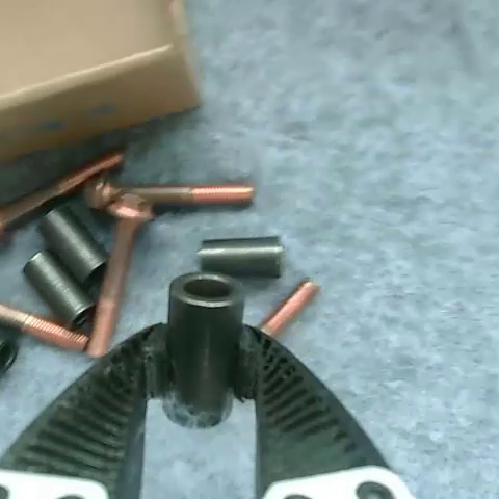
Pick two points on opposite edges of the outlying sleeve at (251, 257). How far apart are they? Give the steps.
Actual size ≈ 3.6 cm
Edges: (199, 257), (283, 257)
Size in pixels = 283 - 199 = 84 px
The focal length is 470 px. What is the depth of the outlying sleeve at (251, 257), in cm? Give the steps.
Depth = focal length * actual size / size in pixels = 470 * 3.6 / 84 = 20.1 cm
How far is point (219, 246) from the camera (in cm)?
20.0
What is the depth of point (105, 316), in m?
0.208
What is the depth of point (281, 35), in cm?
20.8
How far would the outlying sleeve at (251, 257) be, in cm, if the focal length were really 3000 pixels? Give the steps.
Depth = focal length * actual size / size in pixels = 3000 * 3.6 / 84 = 128.6 cm
